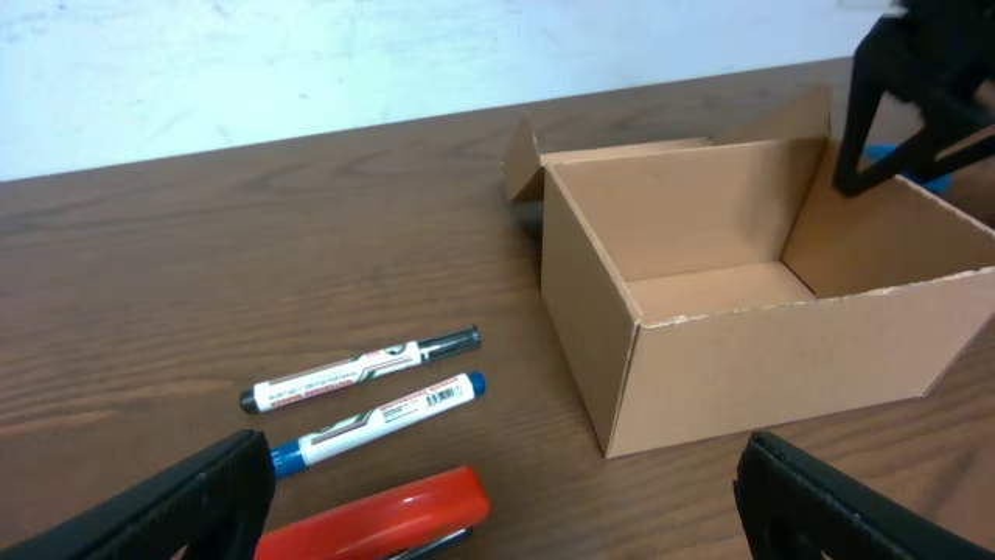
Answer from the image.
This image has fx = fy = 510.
The gripper's remaining advance to be level with the blue-capped marker is 15.1 cm.
For alignment with the blue-capped marker, the direction of travel is left.
